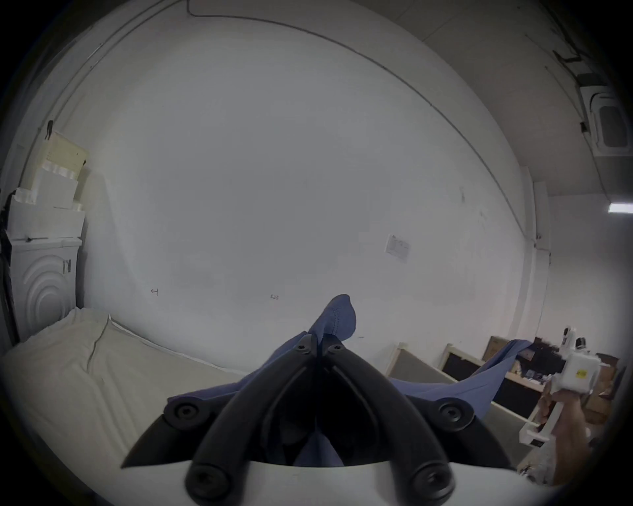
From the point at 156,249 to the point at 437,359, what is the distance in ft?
7.718

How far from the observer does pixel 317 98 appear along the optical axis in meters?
0.957

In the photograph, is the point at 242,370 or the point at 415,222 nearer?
the point at 242,370

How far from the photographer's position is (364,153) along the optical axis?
3.472 ft

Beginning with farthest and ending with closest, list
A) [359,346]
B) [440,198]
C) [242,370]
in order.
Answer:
1. [440,198]
2. [359,346]
3. [242,370]

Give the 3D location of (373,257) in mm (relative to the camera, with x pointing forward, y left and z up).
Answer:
(1094, -336, -22)

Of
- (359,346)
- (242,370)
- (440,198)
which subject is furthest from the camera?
(440,198)

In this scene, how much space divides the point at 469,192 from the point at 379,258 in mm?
1402

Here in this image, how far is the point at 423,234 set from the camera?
1222 mm

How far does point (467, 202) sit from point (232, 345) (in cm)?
227.2

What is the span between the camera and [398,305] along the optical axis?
1175mm

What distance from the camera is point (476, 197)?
4.935 feet

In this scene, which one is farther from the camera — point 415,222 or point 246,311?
point 415,222

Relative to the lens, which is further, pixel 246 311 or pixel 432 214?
pixel 432 214

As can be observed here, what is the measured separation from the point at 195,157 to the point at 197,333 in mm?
934

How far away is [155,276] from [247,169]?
2.447ft

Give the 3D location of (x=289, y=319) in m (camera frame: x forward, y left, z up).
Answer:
(0.961, 0.144, -0.355)

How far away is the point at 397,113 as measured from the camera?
1143 millimetres

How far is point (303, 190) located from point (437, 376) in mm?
1291

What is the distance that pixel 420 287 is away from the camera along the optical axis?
4.045 feet

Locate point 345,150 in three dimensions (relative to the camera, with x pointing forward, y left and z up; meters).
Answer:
(1.020, -0.170, 0.627)

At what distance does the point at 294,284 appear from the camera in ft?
3.161

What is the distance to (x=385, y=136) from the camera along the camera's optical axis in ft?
3.627
